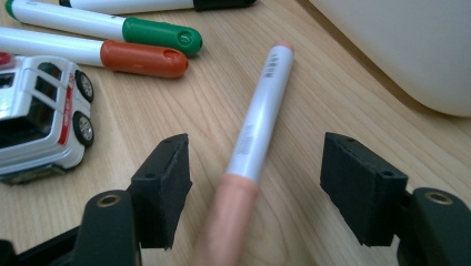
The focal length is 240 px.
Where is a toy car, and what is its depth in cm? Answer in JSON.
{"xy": [40, 130], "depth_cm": 9.2}
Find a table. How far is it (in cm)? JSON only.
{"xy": [334, 93], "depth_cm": 13.7}
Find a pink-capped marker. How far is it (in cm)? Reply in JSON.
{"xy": [261, 124], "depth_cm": 11.0}
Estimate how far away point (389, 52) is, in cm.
12.4
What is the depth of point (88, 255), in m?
0.046
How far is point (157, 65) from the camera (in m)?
0.133
